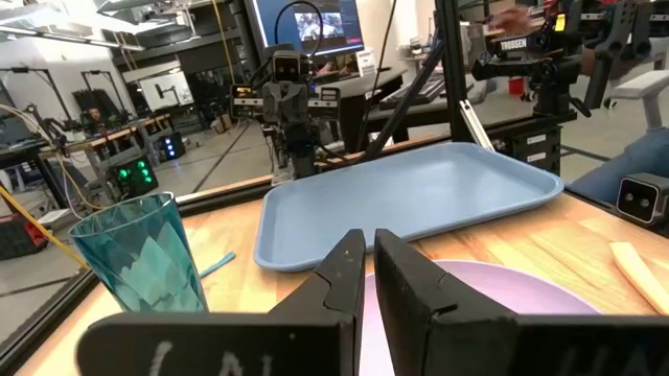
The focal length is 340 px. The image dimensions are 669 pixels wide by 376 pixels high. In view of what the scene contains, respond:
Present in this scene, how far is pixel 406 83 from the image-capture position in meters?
1.421

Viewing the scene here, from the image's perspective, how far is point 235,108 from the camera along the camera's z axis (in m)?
0.562

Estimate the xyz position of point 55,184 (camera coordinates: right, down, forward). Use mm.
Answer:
(-3237, -79, 3853)

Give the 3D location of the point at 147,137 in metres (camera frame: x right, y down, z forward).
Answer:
(-3.024, -0.860, 5.372)

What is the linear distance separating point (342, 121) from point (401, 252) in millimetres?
1025

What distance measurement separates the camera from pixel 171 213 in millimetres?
314

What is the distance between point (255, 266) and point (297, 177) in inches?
12.72

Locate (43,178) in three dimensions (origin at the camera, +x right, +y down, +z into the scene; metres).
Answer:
(-3.325, -0.148, 3.787)

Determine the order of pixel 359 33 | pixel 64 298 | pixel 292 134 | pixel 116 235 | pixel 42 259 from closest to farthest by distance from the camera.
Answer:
pixel 116 235, pixel 64 298, pixel 292 134, pixel 359 33, pixel 42 259

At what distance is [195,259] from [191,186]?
3.977m

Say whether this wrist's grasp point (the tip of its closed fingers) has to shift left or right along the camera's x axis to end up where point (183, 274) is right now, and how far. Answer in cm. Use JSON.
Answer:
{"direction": "left", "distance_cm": 15.7}

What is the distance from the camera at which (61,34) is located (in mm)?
4732

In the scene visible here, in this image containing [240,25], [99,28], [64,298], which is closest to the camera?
[64,298]

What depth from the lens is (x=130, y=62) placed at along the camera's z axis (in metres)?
5.257

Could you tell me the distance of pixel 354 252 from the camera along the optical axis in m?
0.088

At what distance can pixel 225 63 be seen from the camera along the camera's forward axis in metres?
5.543

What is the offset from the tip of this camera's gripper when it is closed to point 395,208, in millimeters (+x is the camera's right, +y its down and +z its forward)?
(84, 9, 439)

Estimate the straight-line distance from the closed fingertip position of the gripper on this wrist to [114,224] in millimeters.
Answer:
299

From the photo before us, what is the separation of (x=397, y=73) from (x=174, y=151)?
5.301m

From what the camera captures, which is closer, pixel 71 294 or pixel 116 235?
pixel 116 235

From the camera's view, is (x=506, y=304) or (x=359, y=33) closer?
(x=506, y=304)

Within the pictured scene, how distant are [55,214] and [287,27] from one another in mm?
4116

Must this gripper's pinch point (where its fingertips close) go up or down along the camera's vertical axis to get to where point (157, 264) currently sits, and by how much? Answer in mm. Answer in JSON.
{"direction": "down", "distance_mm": 47}

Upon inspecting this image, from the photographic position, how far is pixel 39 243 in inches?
132.45

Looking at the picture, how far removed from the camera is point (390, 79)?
1.204 m

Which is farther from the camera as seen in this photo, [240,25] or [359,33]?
[359,33]

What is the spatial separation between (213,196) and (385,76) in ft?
2.619
